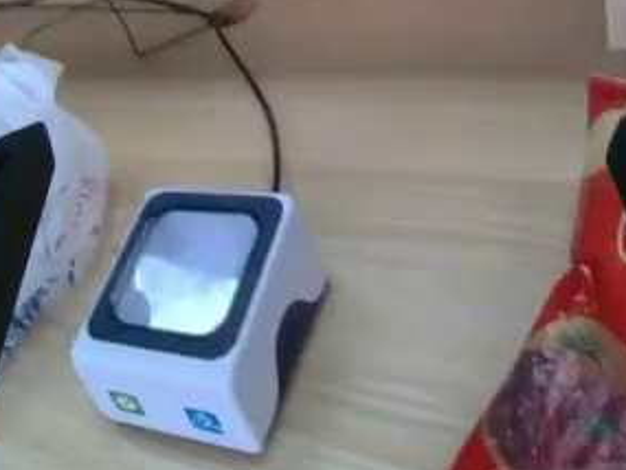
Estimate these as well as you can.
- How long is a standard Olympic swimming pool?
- 50 metres
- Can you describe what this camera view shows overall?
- A white box-shaped device with a dark-framed window on top sits on a light wooden surface, with a dark cable running up behind it. A white plastic bag is on the left and shiny red packaging is on the right. Dark gripper tips poke in at both side edges.
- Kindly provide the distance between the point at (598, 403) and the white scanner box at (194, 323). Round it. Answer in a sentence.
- The 3D distance between the point at (598, 403) and the white scanner box at (194, 323) comes to 17 cm.
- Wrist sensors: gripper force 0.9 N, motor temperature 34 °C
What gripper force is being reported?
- The gripper force is 0.9 N.
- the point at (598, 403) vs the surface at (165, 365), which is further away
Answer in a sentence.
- Of the two, the point at (598, 403) and the surface at (165, 365), the farther is the surface at (165, 365).
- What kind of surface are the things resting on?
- A light wood-grain surface
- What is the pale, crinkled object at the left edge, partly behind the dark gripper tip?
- A white plastic bag
